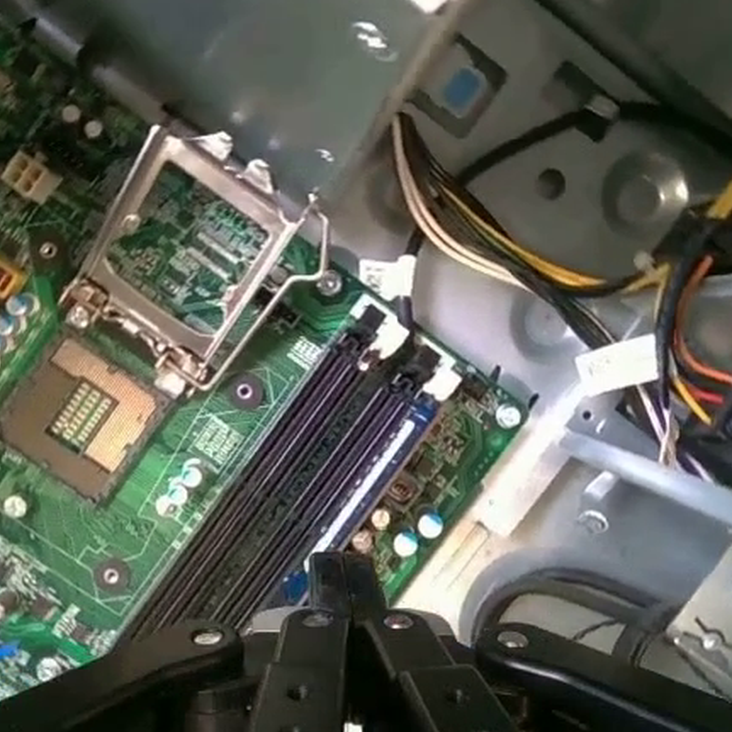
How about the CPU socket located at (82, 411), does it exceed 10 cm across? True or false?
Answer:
false
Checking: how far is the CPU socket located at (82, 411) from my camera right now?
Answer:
around 21.2 cm
